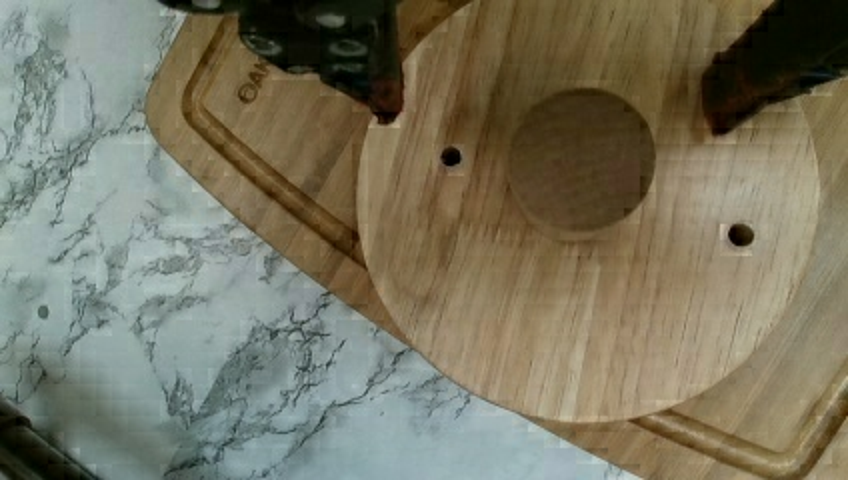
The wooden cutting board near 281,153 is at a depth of 24.1 cm.
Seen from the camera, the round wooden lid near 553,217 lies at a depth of 13.0 cm.
